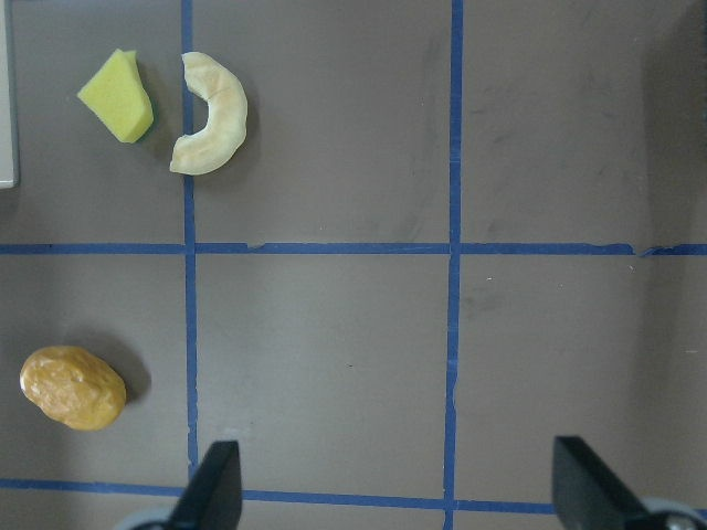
Input: From the camera's point of view, is point (x=286, y=454) more than 72 centimeters away? Write 1 for yes and 0 for no.
Output: 0
Input: Quick one: depth of point (x=77, y=183)?
Output: 48.4 centimeters
Input: Please determine how far apart point (x=618, y=341) and point (x=521, y=494) are.
Output: 16.3 centimeters
